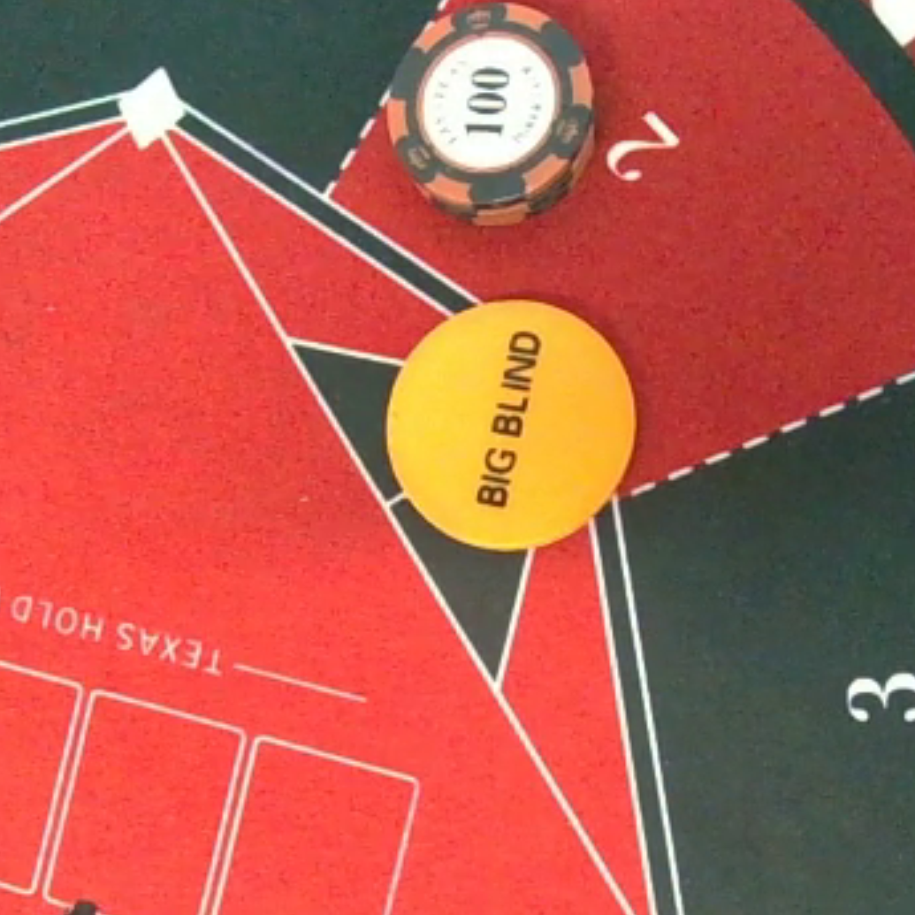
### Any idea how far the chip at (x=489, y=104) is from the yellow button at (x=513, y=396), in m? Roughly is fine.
About 0.06 meters.

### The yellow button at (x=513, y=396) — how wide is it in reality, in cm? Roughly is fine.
Something like 5 centimeters.

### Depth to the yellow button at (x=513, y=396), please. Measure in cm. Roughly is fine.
20 centimeters, roughly.

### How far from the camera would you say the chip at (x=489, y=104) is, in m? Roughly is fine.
The chip at (x=489, y=104) sits about 0.20 meters away.

